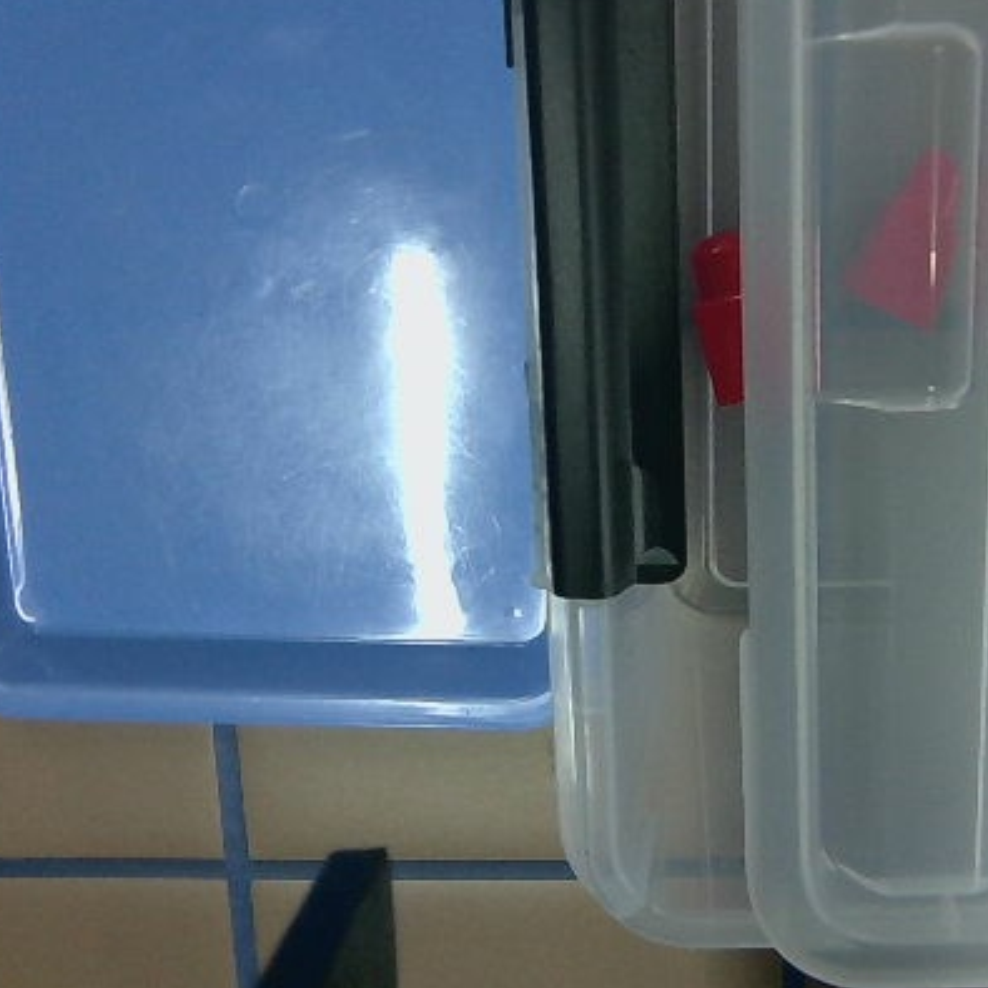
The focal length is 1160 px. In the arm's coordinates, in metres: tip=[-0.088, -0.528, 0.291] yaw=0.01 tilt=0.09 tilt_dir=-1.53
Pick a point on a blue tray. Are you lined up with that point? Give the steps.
Blue tray: pixel (184, 146)
Going straight down, the gripper lands at: (686, 444)
Error right in the image ≈ -0.181 m
Error up in the image ≈ 0.115 m
Image right, in the arm's axes = (cos(yaw), sin(yaw)) = (cos(0.01), sin(0.01)) = (1.000, 0.010)
Image up, in the arm's axes = (-sin(yaw), cos(yaw)) = (-0.010, 1.000)
Move = error right · image right + error up · image up = -0.181 · (1.000, 0.010) + 0.115 · (-0.010, 1.000) = (-0.182, 0.113) m
Target = tip + move = (-0.088, -0.528) + (-0.182, 0.113) = (-0.270, -0.415) m
Distance to move = √((-0.182)² + 0.113²) = 0.214 m
Lined up (within 0.02 m)? 0.214 ≥ 0.02, so no
